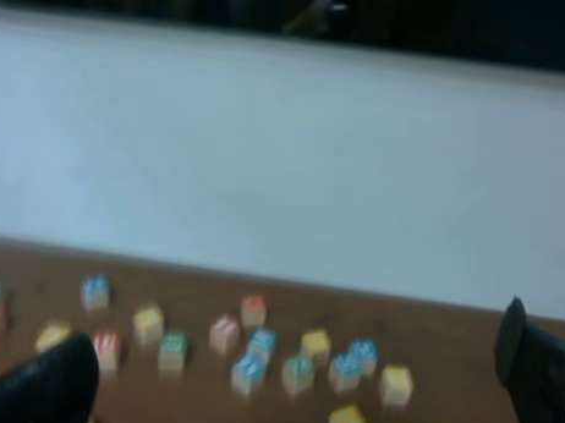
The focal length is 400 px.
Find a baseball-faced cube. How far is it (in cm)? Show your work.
Location: (314, 347)
Endpoints: (316, 330), (316, 366)
Span in the image = 366 - 330 = 36 px
Actual span ~ 4.6 cm
Distance = focal length * actual span / span in the image = 400 * 4.6 / 36 = 51.1 cm
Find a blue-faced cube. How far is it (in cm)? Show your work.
Location: (361, 347)
Endpoints: (356, 339), (375, 367)
Span in the image = sqrt((375 - 356)**2 + (367 - 339)**2) = 34 px
Actual span ~ 4.3 cm
Distance = focal length * actual span / span in the image = 400 * 4.3 / 34 = 50.6 cm
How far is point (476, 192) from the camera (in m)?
0.59
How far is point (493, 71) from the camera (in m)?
0.53
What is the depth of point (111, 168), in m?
0.63
